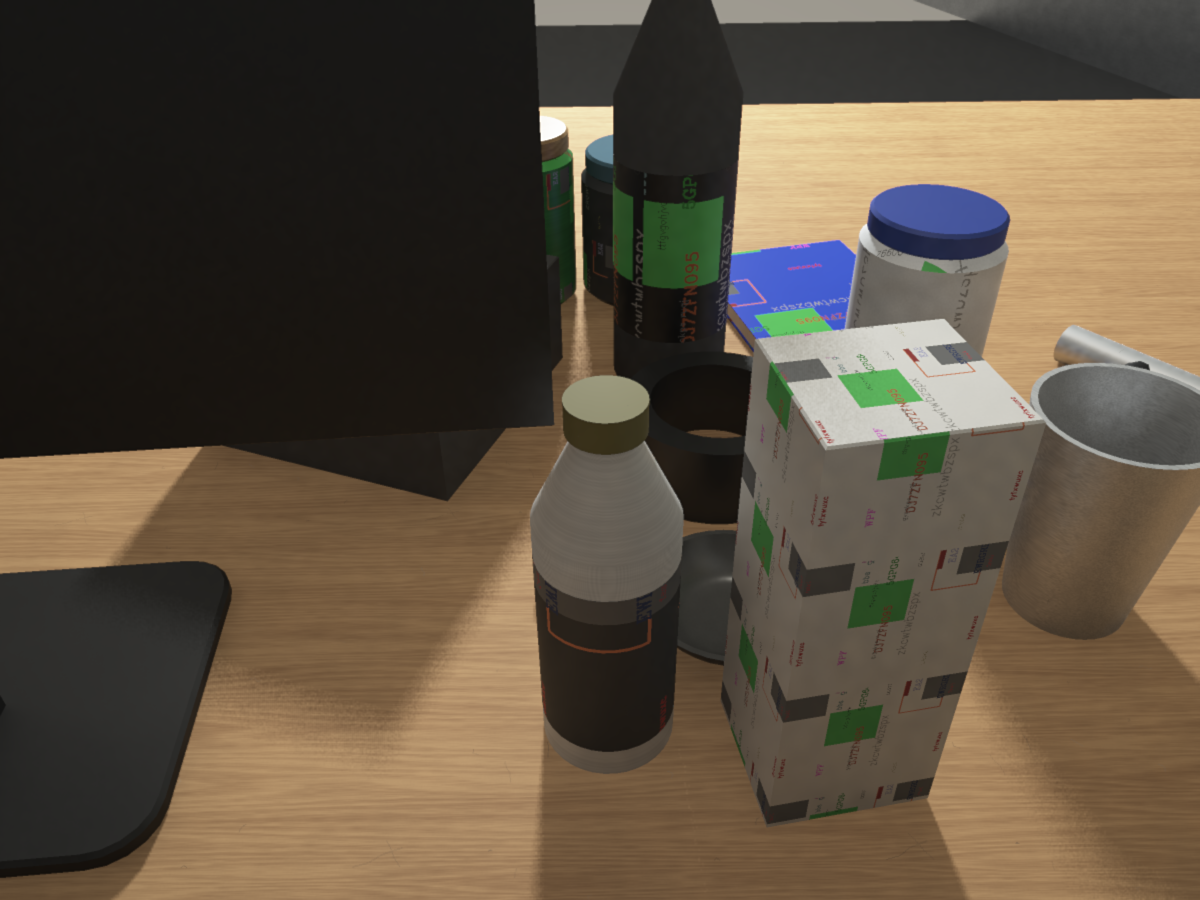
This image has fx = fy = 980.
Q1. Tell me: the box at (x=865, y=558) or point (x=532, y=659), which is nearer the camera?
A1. box at (x=865, y=558)

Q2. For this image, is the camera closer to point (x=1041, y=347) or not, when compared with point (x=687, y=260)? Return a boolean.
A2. false

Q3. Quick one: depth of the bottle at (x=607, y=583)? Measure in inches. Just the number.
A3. 13.7

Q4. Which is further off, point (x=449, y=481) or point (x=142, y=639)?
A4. point (x=449, y=481)

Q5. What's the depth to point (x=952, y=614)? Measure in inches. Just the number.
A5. 13.1

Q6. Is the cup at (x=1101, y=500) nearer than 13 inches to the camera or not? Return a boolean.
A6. false

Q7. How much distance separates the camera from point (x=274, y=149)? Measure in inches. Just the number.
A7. 11.9

